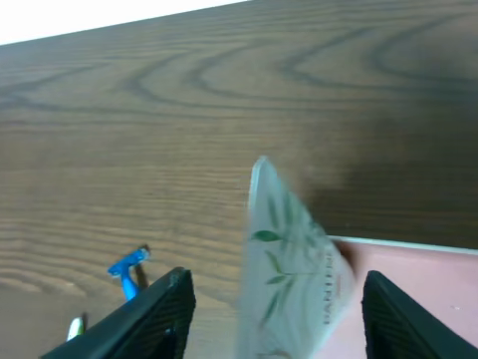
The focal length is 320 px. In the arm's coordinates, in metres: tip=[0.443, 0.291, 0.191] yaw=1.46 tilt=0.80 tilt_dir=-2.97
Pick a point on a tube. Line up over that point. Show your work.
Tube: pixel (292, 264)
Spot straight below the gripper: (277, 296)
Offset right in the picture ~ 0.002 m
Offset up in the picture ~ 0.010 m
Picture right, in the arm's axes = (cos(yaw), sin(yaw)) = (cos(1.46), sin(1.46)) = (0.111, 0.994)
Picture up, in the arm's axes = (-sin(yaw), cos(yaw)) = (-0.994, 0.111)
Move = offset right * picture right + offset up * picture up = 0.002 * (0.111, 0.994) + 0.010 * (-0.994, 0.111) = (-0.010, 0.003) m
Goal = tip + move = (0.443, 0.291) + (-0.010, 0.003) = (0.433, 0.294) m
Distance to move = sqrt((-0.010)**2 + 0.003**2) = 0.010 m
Lined up before moving (within 0.02 m)? 0.010 < 0.02, so yes
